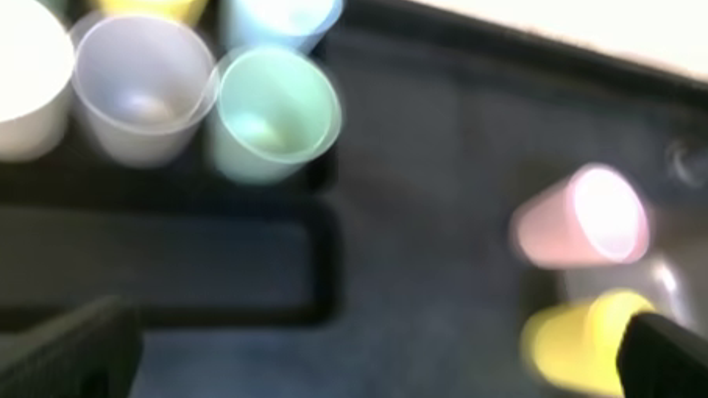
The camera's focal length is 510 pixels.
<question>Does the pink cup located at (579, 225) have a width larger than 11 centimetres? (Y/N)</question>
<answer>N</answer>
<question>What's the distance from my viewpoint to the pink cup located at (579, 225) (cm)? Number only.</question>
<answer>38.2</answer>
